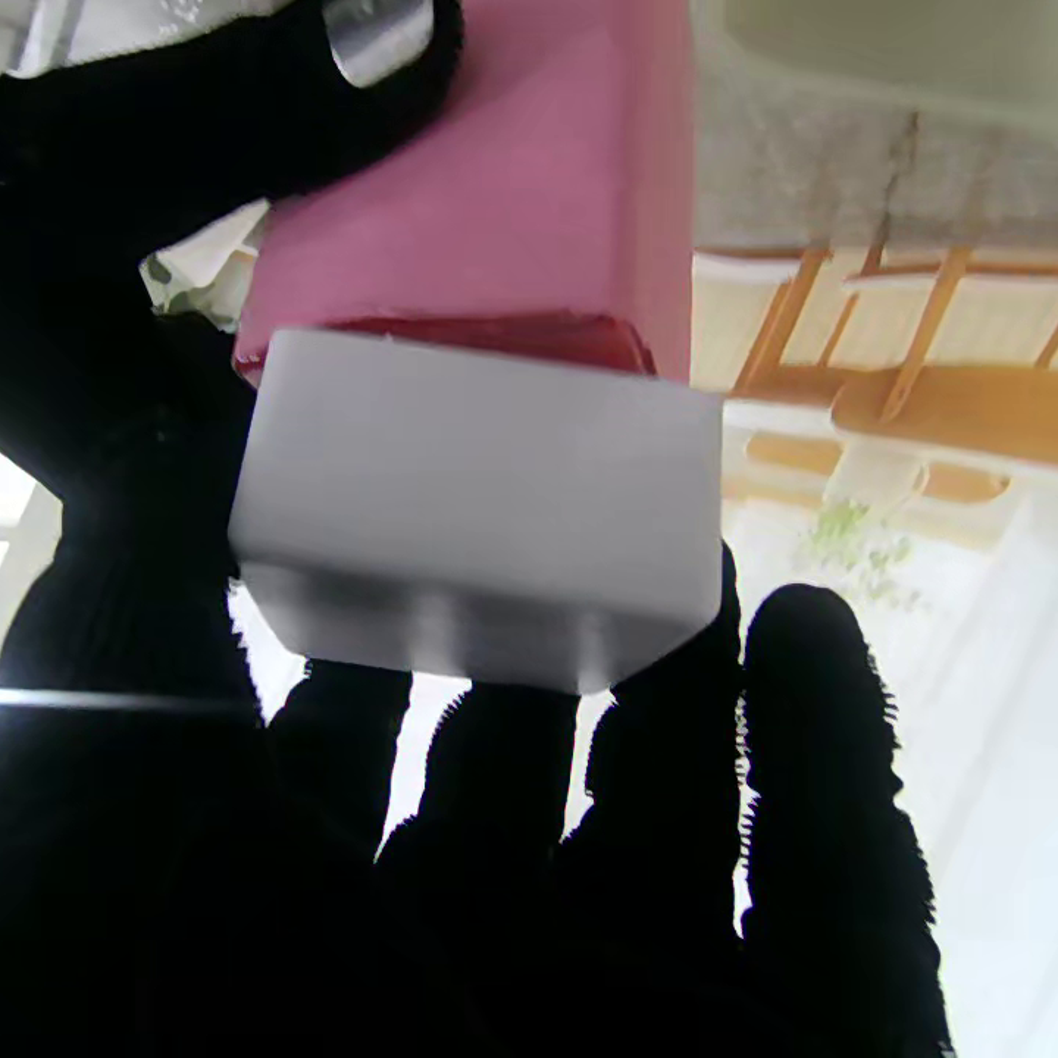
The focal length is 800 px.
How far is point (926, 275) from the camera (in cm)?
47.4
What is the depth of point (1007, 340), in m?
0.43
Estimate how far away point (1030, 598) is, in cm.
36.6
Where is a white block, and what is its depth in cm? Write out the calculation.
Location: (473, 526)
Opposite edges: (240, 483), (720, 550)
Apparent size = √((720 − 240)² + (550 − 483)²) = 485 px
Real size ≈ 5.4 cm
Depth = focal length × real size ÷ apparent size = 800 × 5.4 ÷ 485 = 8.9 cm
